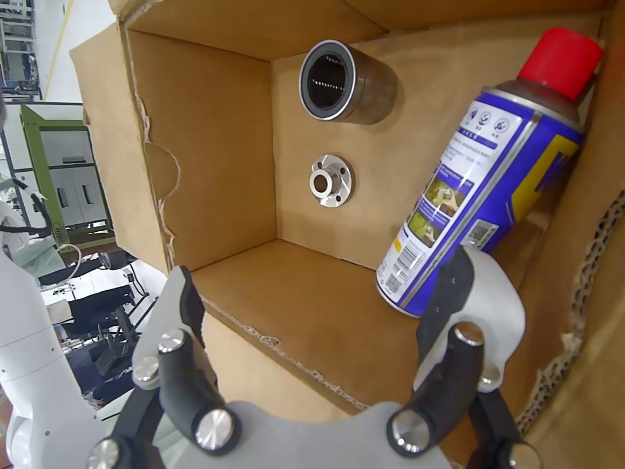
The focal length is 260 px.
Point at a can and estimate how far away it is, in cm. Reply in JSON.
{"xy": [490, 177], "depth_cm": 14.3}
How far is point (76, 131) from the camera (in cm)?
126.9
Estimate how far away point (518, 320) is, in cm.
7.5
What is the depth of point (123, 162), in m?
0.228
